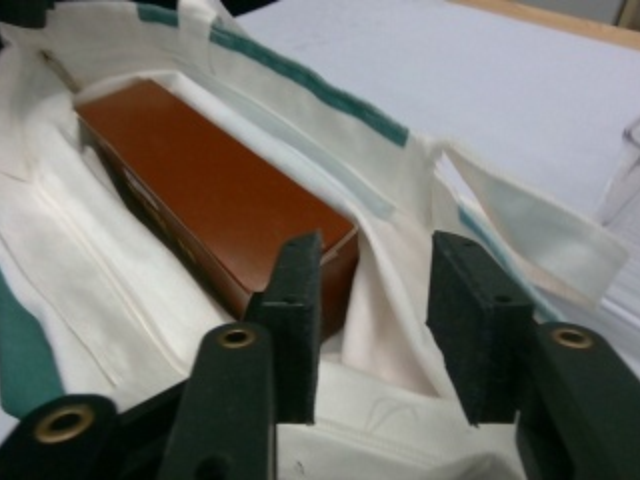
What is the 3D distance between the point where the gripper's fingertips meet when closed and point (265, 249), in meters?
0.063

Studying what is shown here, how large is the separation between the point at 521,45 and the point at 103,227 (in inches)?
14.31

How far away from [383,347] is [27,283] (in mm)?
152

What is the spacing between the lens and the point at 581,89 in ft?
1.028

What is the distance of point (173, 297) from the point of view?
184 millimetres

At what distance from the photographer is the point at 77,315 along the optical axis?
0.181 meters

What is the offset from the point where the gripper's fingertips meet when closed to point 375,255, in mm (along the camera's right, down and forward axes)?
(8, -1, 57)

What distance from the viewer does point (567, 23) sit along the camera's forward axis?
406 mm

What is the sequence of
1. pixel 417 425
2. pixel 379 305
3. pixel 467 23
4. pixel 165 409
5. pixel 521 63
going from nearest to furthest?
1. pixel 165 409
2. pixel 417 425
3. pixel 379 305
4. pixel 521 63
5. pixel 467 23

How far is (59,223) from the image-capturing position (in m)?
0.215

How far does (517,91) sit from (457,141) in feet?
0.276

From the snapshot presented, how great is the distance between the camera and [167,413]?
65 millimetres

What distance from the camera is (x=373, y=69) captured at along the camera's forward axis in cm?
36.6

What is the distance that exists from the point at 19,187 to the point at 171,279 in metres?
0.112

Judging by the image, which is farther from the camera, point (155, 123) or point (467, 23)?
point (467, 23)

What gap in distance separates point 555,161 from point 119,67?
0.945ft

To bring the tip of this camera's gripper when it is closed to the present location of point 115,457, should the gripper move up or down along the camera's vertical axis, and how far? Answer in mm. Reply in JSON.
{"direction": "down", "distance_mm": 22}

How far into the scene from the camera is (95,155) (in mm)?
247

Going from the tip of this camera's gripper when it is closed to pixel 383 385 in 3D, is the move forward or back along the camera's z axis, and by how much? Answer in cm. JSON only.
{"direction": "forward", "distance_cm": 4.8}

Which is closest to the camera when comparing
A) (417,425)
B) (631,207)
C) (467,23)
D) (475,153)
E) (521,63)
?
(417,425)

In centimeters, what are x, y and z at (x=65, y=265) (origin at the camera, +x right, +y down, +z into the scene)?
(-11.3, 1.1, 19.7)

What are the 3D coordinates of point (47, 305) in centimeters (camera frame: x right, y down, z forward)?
(-11.2, 2.7, 18.2)

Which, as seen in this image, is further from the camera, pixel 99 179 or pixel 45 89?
pixel 45 89

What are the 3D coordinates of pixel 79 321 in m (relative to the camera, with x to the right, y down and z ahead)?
(-0.097, 0.033, 0.179)

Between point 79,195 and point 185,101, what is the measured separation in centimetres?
8.2

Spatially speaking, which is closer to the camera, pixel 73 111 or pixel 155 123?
pixel 155 123

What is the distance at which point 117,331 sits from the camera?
177 mm
